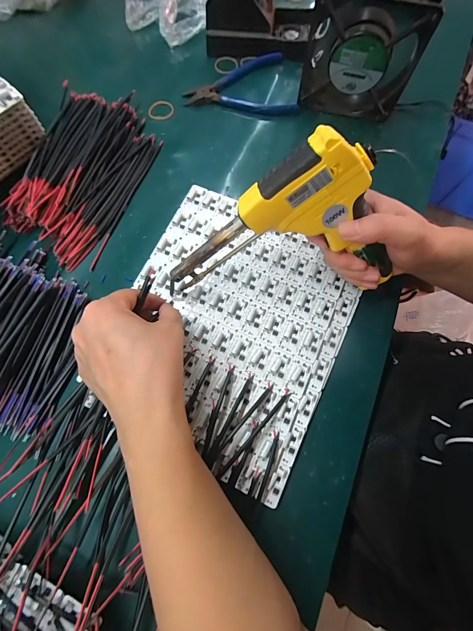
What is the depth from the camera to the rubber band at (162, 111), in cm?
38.4
